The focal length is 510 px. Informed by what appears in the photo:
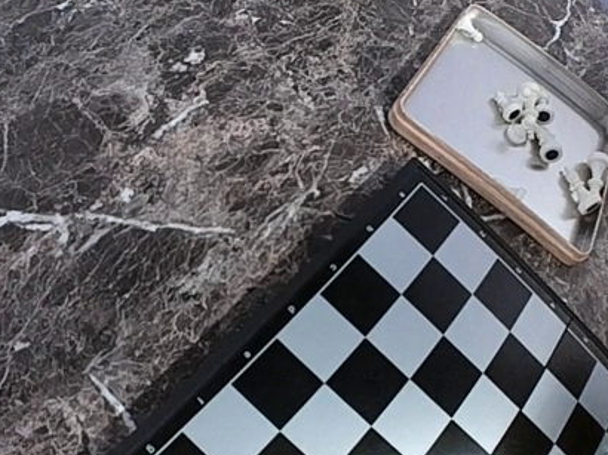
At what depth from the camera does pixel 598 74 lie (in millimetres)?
421

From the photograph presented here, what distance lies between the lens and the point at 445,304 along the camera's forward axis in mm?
268

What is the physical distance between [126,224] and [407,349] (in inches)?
6.35

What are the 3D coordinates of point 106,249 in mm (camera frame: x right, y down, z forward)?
(-104, 12, 255)

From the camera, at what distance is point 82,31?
0.307 meters

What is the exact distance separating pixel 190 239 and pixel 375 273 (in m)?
0.100

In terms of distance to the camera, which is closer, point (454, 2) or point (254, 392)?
point (254, 392)

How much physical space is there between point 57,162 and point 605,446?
14.52 inches

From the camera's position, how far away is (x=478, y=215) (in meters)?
0.297

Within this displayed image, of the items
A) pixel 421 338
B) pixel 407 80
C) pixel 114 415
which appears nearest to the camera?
pixel 114 415

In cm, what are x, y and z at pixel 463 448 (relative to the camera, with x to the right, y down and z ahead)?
(8.3, 11.3, 23.7)

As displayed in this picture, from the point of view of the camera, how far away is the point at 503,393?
254 millimetres

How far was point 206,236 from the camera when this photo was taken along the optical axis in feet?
0.887

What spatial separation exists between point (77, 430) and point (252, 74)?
0.776ft

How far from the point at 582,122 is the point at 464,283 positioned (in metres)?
0.214

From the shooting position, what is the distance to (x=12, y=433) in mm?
206

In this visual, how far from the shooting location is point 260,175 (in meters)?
0.292

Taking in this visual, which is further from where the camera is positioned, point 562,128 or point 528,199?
point 562,128

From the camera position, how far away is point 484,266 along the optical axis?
0.283 m

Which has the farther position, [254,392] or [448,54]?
[448,54]

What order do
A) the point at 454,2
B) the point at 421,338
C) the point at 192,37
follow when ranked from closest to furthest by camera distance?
the point at 421,338 → the point at 192,37 → the point at 454,2

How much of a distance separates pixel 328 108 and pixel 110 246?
161mm

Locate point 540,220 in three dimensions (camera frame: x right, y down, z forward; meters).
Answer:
(0.156, -0.005, 0.311)
